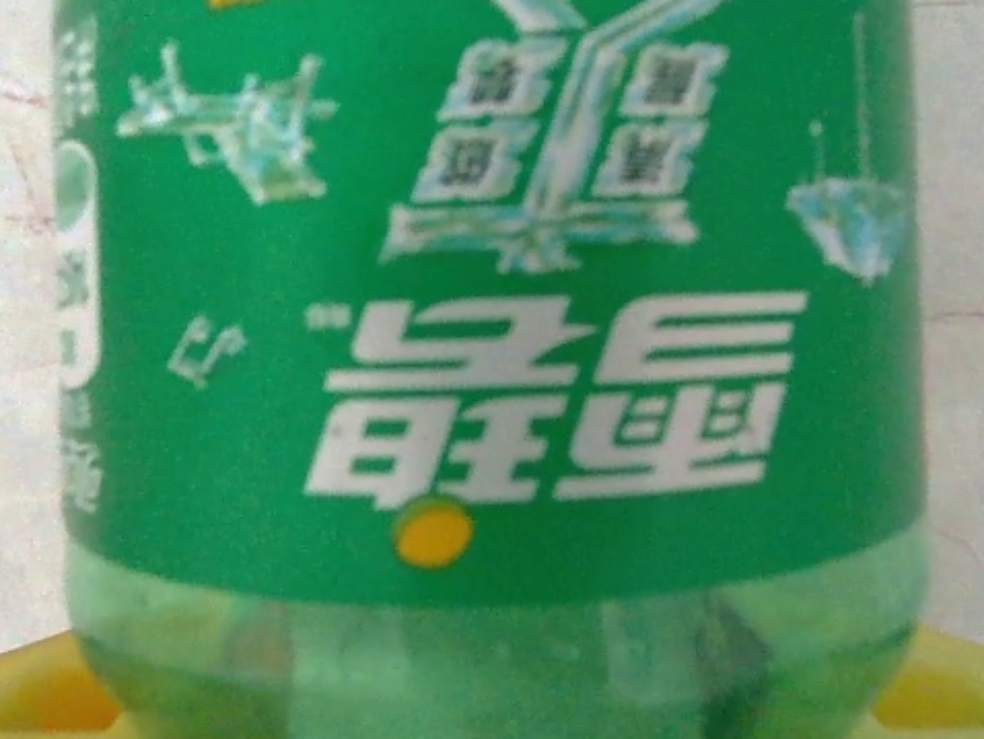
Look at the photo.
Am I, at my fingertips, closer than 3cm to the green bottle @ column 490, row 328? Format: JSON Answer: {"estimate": false}
